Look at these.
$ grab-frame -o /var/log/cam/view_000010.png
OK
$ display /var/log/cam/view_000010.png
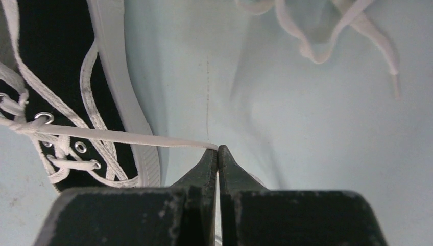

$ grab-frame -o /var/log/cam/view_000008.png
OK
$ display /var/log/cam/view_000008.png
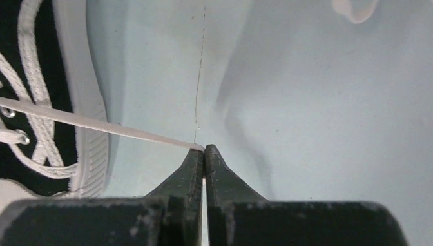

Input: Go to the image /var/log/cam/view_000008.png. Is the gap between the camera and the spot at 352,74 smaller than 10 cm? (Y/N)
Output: N
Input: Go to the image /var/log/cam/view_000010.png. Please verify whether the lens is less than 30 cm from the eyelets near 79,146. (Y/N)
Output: Y
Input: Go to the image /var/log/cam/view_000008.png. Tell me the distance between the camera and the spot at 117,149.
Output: about 18.1 cm
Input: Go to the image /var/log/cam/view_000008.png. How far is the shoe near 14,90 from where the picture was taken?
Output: about 12.8 cm
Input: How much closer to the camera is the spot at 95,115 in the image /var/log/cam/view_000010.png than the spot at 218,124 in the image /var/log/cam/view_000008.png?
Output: 3.2 cm
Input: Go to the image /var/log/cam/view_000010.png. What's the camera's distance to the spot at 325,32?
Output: about 14.2 cm
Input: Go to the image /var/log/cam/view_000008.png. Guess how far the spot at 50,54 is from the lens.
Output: about 13.2 cm
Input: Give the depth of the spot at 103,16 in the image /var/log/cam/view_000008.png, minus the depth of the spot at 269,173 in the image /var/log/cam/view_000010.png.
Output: -2.7 cm
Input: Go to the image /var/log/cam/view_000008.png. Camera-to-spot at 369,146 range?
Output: about 15.9 cm
